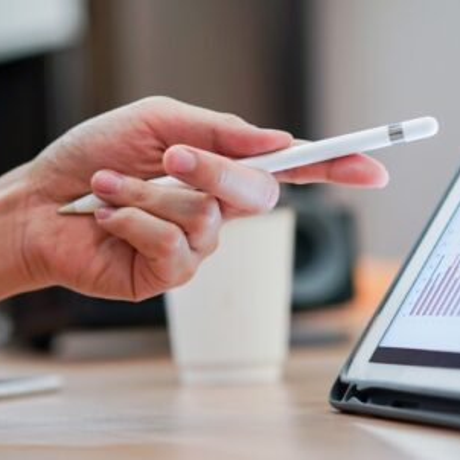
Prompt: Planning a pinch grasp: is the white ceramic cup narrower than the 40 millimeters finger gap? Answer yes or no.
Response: no

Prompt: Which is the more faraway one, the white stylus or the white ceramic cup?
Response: white ceramic cup

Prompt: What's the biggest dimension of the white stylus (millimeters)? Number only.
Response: 178

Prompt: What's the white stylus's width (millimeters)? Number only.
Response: 9

